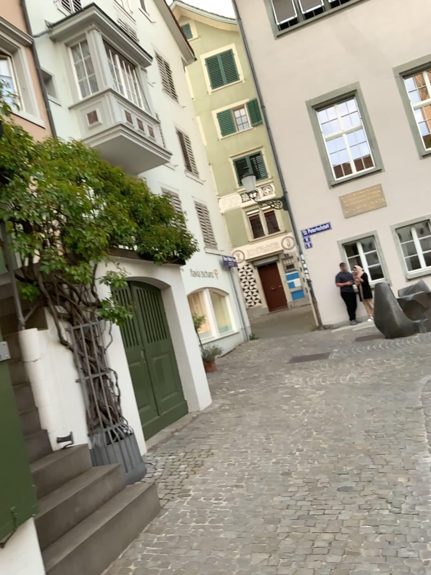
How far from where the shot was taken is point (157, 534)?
3264 millimetres

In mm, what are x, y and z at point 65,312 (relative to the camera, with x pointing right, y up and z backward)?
(-1357, -236, -4328)

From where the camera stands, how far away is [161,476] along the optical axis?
431 cm

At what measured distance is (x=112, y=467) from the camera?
372 centimetres

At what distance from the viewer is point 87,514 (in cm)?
317

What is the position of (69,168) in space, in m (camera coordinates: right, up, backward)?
(-1.35, 1.08, -4.44)

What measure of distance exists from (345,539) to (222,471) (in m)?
1.57

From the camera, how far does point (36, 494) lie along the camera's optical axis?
9.86 feet

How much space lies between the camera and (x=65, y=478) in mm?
3354

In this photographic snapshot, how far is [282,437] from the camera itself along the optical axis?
4871mm

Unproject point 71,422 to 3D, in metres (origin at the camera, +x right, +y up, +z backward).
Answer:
(-1.26, -1.19, -4.20)

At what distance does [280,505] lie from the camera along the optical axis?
3.39 meters

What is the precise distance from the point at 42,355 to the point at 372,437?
120 inches

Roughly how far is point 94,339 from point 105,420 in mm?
755

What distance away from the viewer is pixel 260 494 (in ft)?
11.9
